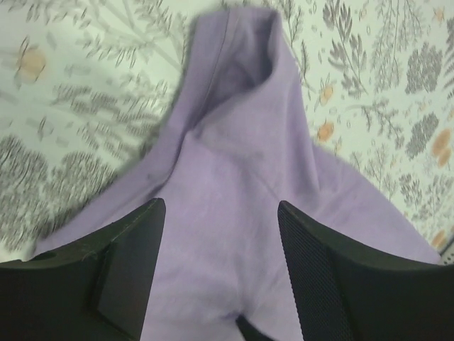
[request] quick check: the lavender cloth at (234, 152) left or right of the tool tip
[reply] That's right.
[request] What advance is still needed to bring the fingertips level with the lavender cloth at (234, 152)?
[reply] Around 7.0 centimeters to go.
